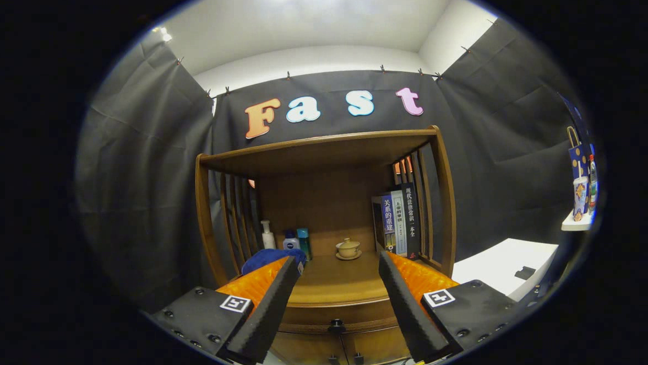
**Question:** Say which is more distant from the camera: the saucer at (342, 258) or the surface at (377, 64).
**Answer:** the surface at (377, 64)

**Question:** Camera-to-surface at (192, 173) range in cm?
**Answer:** approximately 100.6 cm

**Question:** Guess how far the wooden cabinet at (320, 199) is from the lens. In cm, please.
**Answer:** approximately 69.8 cm

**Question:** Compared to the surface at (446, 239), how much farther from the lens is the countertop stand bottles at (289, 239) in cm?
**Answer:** approximately 31.8 cm

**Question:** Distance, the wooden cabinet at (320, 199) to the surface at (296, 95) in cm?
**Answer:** approximately 91.4 cm

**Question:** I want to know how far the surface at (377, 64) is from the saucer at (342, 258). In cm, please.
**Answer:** approximately 168.0 cm

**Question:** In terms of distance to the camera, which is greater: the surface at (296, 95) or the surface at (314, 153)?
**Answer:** the surface at (296, 95)

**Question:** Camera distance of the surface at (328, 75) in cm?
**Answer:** approximately 113.9 cm

